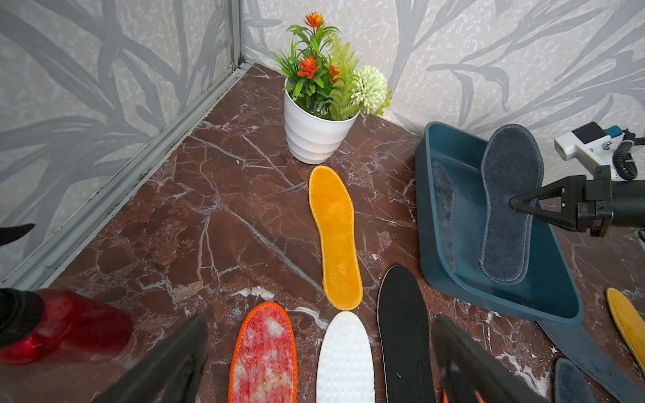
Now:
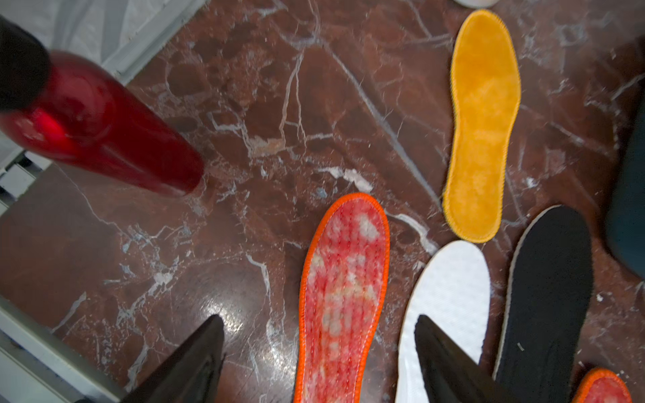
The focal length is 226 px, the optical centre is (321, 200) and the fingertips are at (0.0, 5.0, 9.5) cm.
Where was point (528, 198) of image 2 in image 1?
[376, 267]
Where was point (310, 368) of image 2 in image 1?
out of view
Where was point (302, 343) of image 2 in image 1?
out of view
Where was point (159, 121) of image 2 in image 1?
[90, 302]
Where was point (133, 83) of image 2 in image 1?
[64, 274]
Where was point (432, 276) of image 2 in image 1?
[328, 346]
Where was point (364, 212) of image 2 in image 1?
[270, 315]
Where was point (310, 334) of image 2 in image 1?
out of view
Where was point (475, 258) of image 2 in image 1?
[353, 321]
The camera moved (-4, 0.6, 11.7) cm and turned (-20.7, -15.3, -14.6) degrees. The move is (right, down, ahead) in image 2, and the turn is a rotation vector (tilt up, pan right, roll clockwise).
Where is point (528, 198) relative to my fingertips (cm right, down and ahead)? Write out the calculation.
In image 1: (376, 267)
Lens distortion: small
Corrected for the turn = (376, 267) rotated by (20.7, 15.3, 14.6) degrees = (431, 206)
Parallax in x = 431 - 528 = -97 px
Pixels from centre = 431 - 321 = 110 px
Depth = (focal length × move right - pixels from centre × move ahead) / parallax = (226 × (-4) - 110 × 11.7) / (-97) = (-904 - 1287) / (-97) = -2191 / (-97) = 22.6 cm
Right of the camera = (x - centre x) × depth / focal length = (528 - 321) × 22.6 / 226 = 20.7 cm
Down from the camera = (y - centre y) × depth / focal length = (198 - 200) × 22.6 / 226 = -0.2 cm
From the fingertips = (right, down, depth) - fingertips = (20.7, -0.2, 22.6) - (0.0, 5.0, 9.5) = (20.7, -5.2, 13.1) cm
Between the fingers? no
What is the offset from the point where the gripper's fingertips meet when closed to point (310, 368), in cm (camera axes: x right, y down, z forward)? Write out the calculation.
In image 1: out of view, so can't triangulate
Depth by eye ≈ 17.7 cm
Right of the camera ≈ -0.8 cm
Down from the camera ≈ 12.3 cm
From the fingertips = (right, down, depth) - fingertips = (-0.8, 12.3, 17.7) - (0.0, 5.0, 9.5) = (-0.8, 7.3, 8.2) cm
Between the fingers? no
